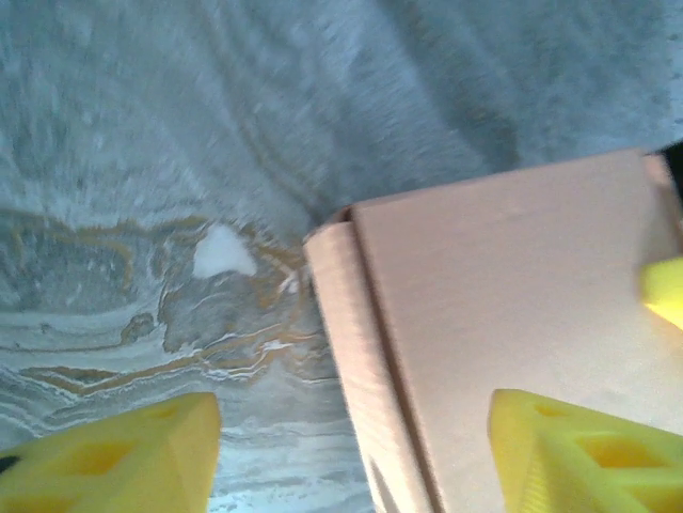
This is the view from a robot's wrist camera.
What move do the gripper fingers need, in their own frame, to reach the box at (461, 291) in centimeters? Reply in plain English.
Answer: Using the gripper's own axes, the move from the fingertips to the box at (461, 291) is 3.4 cm to the right, 0.5 cm up and 4.7 cm forward.
